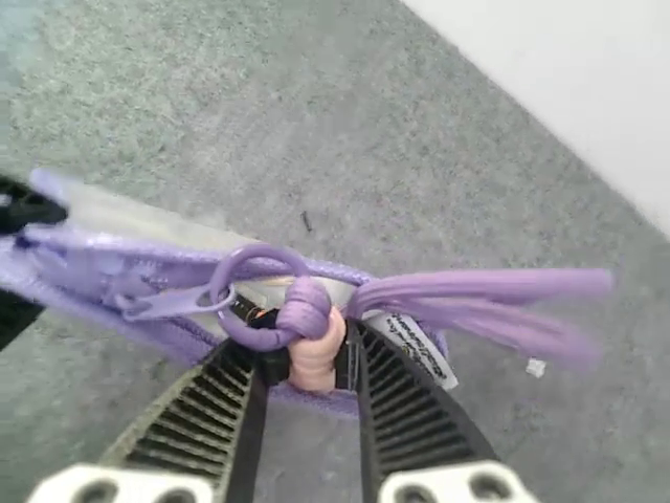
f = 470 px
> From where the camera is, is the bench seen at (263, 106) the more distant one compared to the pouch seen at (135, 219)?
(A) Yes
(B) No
A
